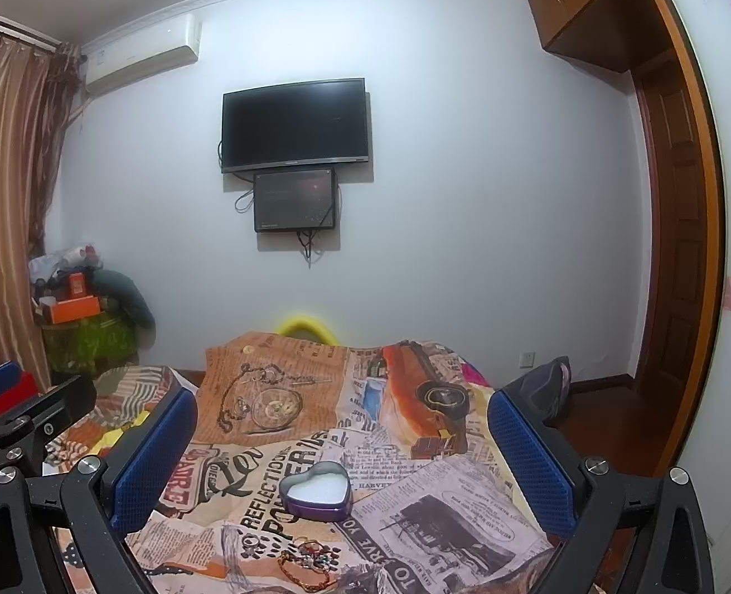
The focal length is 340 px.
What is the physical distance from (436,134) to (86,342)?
201.0 cm

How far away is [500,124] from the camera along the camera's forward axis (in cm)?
151.9

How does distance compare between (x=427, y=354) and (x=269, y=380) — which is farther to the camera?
(x=427, y=354)

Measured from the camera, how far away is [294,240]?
1638 mm

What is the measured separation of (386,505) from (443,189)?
1469 millimetres

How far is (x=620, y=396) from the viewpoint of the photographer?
166.8 centimetres

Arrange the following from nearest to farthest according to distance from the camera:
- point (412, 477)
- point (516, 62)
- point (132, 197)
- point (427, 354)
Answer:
point (412, 477)
point (427, 354)
point (516, 62)
point (132, 197)

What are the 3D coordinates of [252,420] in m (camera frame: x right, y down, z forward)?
(-0.263, 0.292, 0.746)

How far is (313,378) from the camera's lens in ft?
2.868

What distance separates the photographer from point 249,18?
4.583ft

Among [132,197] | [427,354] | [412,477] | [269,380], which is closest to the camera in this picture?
[412,477]

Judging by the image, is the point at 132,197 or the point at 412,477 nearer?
the point at 412,477

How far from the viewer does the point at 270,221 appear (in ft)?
5.080

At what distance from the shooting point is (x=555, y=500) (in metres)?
0.066

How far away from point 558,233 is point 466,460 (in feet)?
5.024

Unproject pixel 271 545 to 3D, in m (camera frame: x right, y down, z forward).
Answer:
(-0.105, 0.294, 0.318)

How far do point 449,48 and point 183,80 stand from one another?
58.54 inches

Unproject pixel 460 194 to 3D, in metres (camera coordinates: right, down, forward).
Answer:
(0.469, -0.495, 1.592)

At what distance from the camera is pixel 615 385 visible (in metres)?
1.782

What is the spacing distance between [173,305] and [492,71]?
85.32 inches

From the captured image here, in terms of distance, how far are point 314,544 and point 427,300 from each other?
143.7 cm

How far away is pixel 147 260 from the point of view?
1.646m

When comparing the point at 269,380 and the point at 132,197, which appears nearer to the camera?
the point at 269,380
